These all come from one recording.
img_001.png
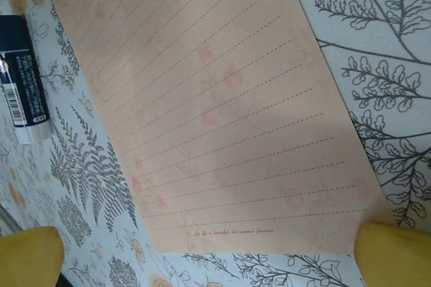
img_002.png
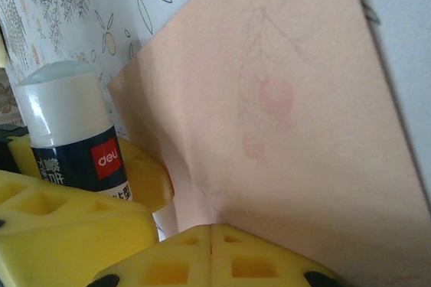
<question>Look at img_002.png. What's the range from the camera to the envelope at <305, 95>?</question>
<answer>0.054 m</answer>
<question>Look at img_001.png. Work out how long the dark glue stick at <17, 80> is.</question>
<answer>0.095 m</answer>
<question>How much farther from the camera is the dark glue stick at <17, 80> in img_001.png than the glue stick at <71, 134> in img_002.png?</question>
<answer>0.138 m</answer>
